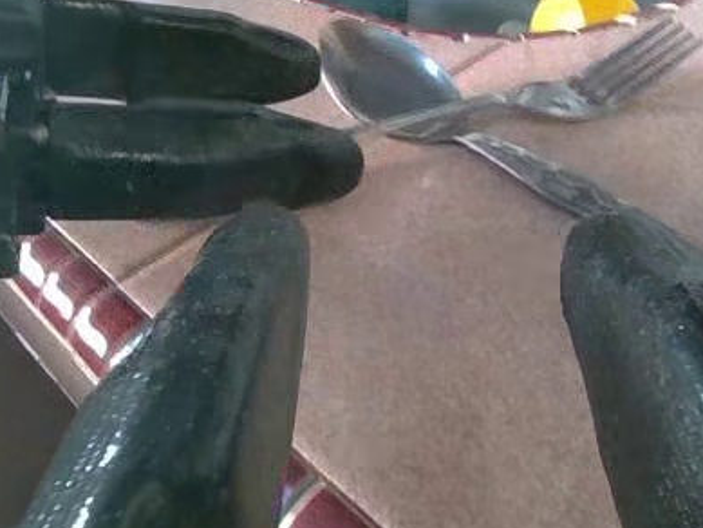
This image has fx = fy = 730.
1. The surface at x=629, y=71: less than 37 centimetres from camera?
yes
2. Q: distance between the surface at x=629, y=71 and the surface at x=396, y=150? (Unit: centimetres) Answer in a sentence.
The surface at x=396, y=150 lies at a distance from the surface at x=629, y=71 of about 8.4 centimetres.
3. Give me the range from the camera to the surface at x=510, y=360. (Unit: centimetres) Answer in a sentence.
The distance between the lens and the surface at x=510, y=360 is 14.9 centimetres.
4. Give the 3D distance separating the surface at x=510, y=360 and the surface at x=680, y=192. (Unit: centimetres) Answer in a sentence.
The vector from the surface at x=510, y=360 to the surface at x=680, y=192 has a length of 7.1 centimetres.
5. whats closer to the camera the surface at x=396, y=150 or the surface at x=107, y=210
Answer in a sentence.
Between the surface at x=396, y=150 and the surface at x=107, y=210, the lens is nearest to the surface at x=107, y=210.
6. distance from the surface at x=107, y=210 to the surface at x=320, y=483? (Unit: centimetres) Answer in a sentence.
As the crow flies, the surface at x=107, y=210 to the surface at x=320, y=483 is 7.7 centimetres.
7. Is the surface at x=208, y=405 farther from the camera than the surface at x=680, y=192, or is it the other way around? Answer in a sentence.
In this photo, of the surface at x=208, y=405 and the surface at x=680, y=192, the more distant one is the surface at x=680, y=192.
